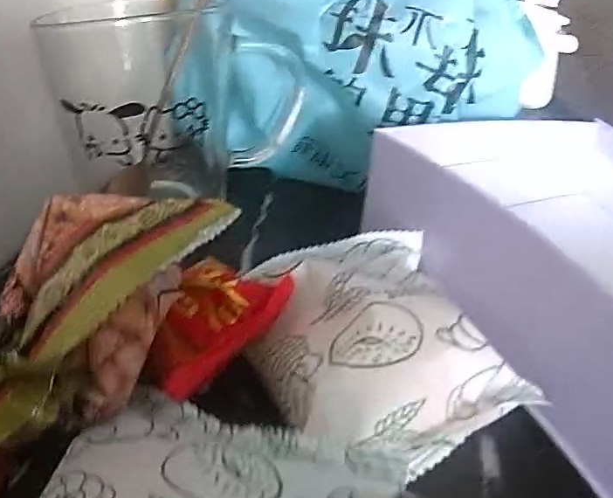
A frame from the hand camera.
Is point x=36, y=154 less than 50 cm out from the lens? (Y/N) Y
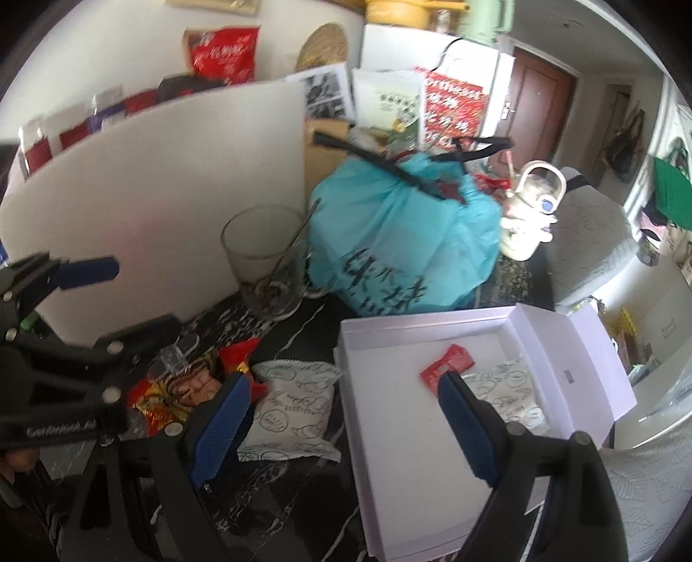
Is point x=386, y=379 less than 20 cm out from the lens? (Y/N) N
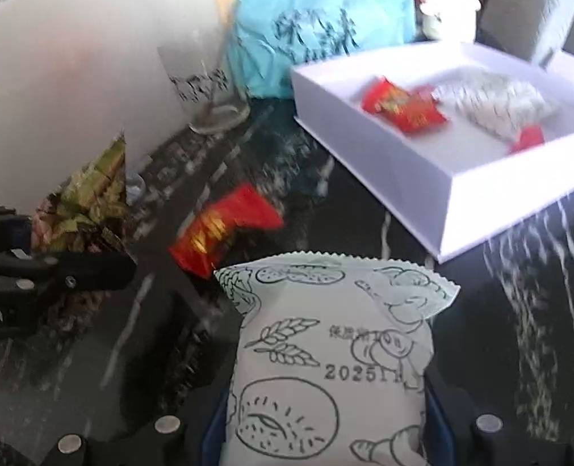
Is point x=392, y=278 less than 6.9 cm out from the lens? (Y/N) N
